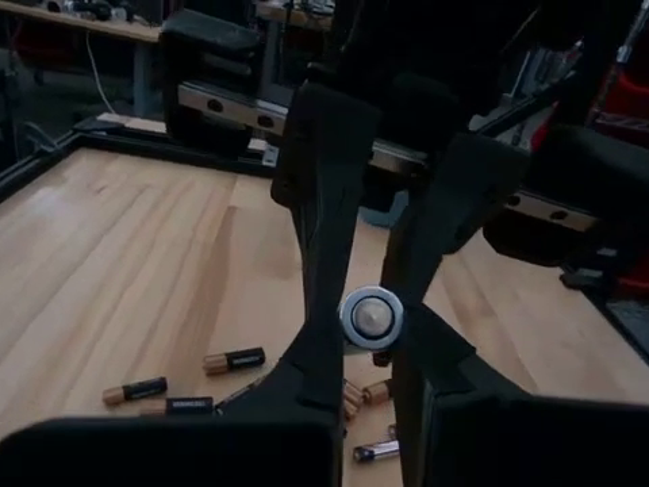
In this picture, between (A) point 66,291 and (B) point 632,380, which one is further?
(B) point 632,380

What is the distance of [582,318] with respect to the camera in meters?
0.525

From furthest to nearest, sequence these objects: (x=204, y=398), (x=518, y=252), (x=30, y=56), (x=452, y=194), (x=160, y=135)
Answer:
(x=30, y=56), (x=160, y=135), (x=204, y=398), (x=518, y=252), (x=452, y=194)

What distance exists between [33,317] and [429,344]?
14.76 inches

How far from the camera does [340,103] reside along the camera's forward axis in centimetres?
14.6

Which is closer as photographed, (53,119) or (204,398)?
(204,398)

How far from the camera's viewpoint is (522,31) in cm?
14.9

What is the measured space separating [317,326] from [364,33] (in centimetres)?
11.7

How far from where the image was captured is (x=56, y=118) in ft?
9.183

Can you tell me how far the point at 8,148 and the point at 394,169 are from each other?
8.311ft

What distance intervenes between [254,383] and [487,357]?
0.230m

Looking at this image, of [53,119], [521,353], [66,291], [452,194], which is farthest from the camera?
[53,119]

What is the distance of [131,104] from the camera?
2815 millimetres

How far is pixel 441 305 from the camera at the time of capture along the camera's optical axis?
0.489 m

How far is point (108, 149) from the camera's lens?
26.18 inches

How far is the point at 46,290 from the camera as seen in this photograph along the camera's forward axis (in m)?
0.377

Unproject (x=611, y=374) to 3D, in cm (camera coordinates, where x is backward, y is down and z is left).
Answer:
(-44.4, 13.0, -28.6)

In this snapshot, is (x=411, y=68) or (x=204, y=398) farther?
(x=204, y=398)

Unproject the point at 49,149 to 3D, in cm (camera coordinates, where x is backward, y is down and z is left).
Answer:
(-57.8, -12.8, 37.6)

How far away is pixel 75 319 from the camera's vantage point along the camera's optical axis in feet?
1.163

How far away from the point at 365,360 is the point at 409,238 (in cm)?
6.0

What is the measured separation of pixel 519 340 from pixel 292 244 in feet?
0.894

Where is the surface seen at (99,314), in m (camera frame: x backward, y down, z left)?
(-0.366, 0.061, 0.194)
